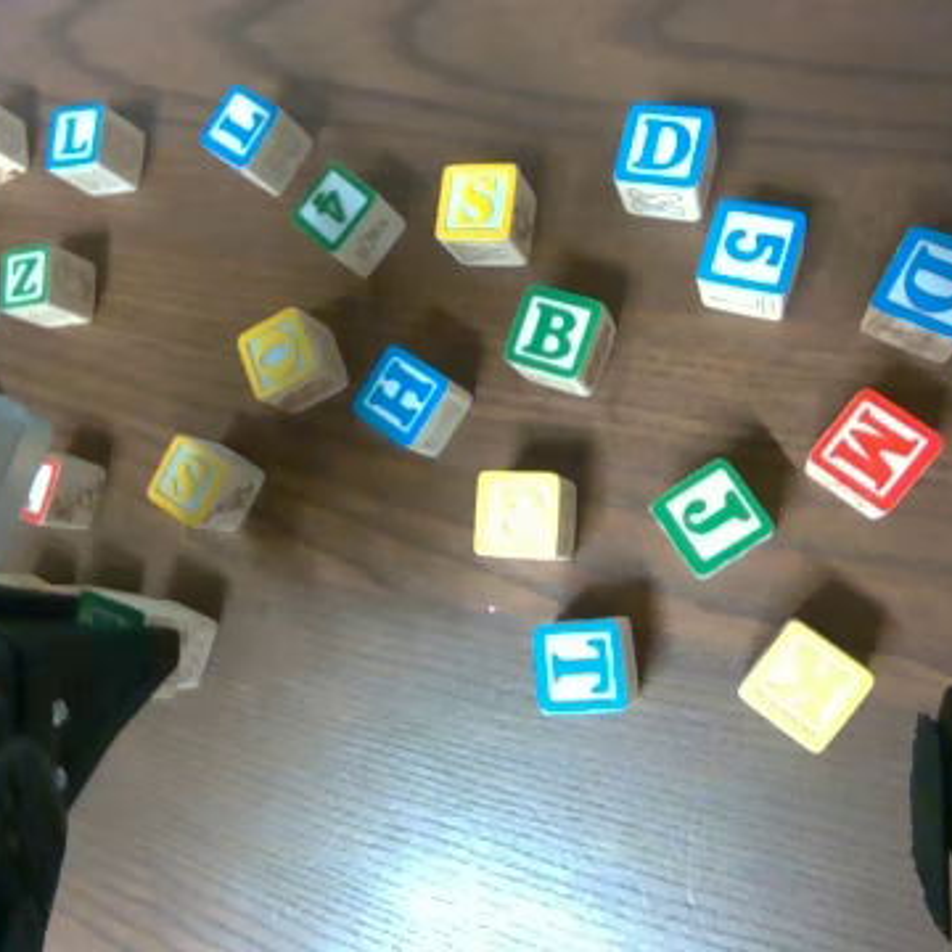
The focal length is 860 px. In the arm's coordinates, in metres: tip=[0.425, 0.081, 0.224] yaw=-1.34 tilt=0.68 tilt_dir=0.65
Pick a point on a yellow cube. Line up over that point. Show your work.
Yellow cube: at (805, 688)
Where the gripper would land: (664, 681)
Gap right in the image ≈ 0.046 m
Gap up in the image ≈ 0.000 m
Image right, in the arm's axes = (cos(yaw), sin(yaw)) = (cos(-1.34), sin(-1.34)) = (0.229, -0.973)
Image up, in the arm's axes = (-sin(yaw), cos(yaw)) = (0.973, 0.229)
Move = gap right · image right + gap up · image up = 0.046 · (0.229, -0.973) + 0.000 · (0.973, 0.229) = (0.011, -0.045) m
Goal = tip + move = (0.425, 0.081) + (0.011, -0.045) = (0.436, 0.036) m
Distance to move = √(0.011² + (-0.045)²) = 0.046 m
Lined up already (within 0.02 m)? 0.046 ≥ 0.02, so no
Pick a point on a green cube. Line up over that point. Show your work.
Green cube: at (717, 524)
Where the gripper would land: (664, 681)
Gap right in the image ≈ 0.022 m
Gap up in the image ≈ 0.052 m
Image right, in the arm's axes = (cos(yaw), sin(yaw)) = (cos(-1.34), sin(-1.34)) = (0.229, -0.973)
Image up, in the arm's axes = (-sin(yaw), cos(yaw)) = (0.973, 0.229)
Move = gap right · image right + gap up · image up = 0.022 · (0.229, -0.973) + 0.052 · (0.973, 0.229) = (0.056, -0.009) m
Goal = tip + move = (0.425, 0.081) + (0.056, -0.009) = (0.481, 0.072) m
Distance to move = √(0.056² + (-0.009)²) = 0.057 m
Lined up already (within 0.02 m)? 0.057 ≥ 0.02, so no
